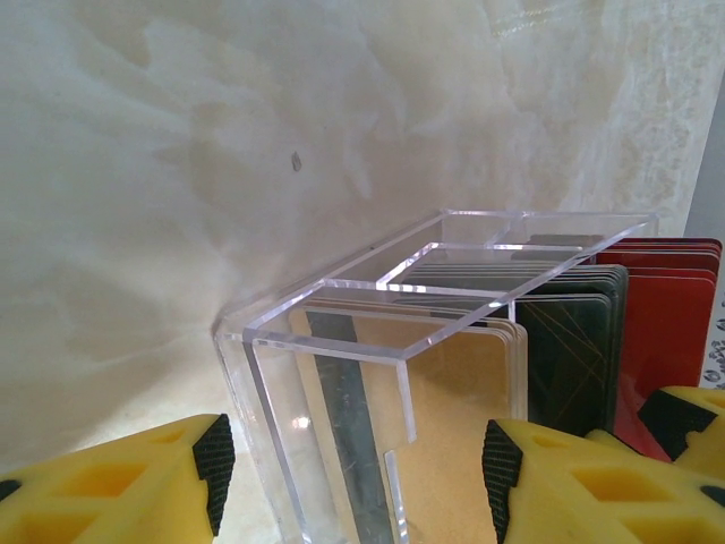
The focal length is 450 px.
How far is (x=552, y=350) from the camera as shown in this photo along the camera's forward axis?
112mm

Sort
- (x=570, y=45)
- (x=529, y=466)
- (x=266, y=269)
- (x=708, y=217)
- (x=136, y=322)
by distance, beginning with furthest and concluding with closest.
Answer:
1. (x=708, y=217)
2. (x=570, y=45)
3. (x=266, y=269)
4. (x=136, y=322)
5. (x=529, y=466)

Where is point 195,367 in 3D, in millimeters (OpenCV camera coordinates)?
(-39, 23, 109)

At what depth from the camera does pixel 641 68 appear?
0.919ft

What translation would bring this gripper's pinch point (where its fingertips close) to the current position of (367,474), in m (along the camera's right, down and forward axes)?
(0.003, 0.023, 0.034)

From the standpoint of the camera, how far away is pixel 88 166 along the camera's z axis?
0.09 meters

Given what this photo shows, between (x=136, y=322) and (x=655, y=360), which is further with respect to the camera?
(x=655, y=360)

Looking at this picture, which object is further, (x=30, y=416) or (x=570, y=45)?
(x=570, y=45)

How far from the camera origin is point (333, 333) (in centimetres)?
11.1

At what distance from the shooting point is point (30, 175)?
7.9 centimetres

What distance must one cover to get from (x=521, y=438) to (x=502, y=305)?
3.3 cm

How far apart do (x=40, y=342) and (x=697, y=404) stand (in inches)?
6.32

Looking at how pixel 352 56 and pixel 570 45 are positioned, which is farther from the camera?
pixel 570 45

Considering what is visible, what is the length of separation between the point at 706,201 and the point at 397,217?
53.9 cm

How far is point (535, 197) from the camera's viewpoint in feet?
0.70

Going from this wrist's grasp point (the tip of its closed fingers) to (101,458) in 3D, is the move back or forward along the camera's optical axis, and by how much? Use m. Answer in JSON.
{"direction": "back", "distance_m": 0.024}

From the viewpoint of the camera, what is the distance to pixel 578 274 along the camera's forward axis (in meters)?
0.11

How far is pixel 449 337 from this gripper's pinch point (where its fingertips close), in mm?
30

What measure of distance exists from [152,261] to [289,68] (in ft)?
0.19

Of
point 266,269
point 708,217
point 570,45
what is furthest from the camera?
point 708,217

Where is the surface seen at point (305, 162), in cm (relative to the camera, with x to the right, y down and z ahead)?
(-1.3, -3.0, 11.9)

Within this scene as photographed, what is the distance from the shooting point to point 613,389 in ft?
0.37

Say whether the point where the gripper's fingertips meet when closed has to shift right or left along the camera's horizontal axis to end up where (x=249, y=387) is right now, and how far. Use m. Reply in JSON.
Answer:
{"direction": "left", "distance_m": 0.029}

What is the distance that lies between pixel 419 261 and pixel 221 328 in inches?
2.34

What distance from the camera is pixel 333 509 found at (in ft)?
0.48

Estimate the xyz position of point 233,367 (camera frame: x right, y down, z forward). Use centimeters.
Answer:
(-3.2, 2.4, 11.6)

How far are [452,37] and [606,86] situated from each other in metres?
0.15
